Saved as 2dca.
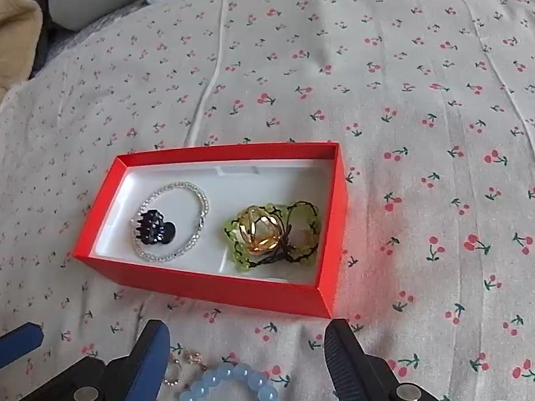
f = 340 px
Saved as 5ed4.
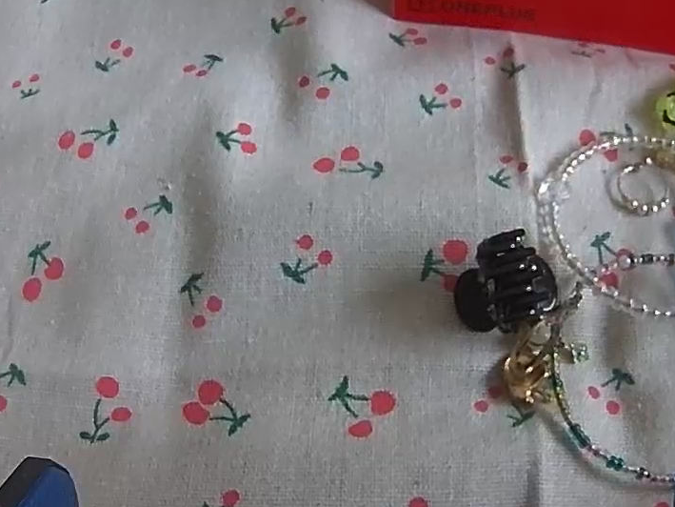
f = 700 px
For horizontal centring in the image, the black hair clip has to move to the left.
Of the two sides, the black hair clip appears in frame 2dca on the left.
